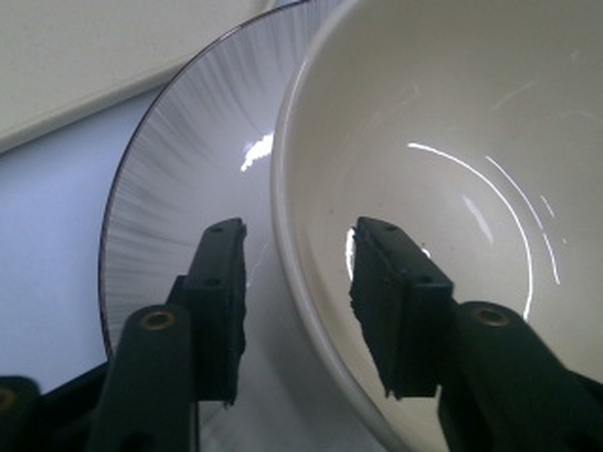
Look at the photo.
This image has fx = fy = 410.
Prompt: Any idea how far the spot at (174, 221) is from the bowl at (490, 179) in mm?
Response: Approximately 114 mm.

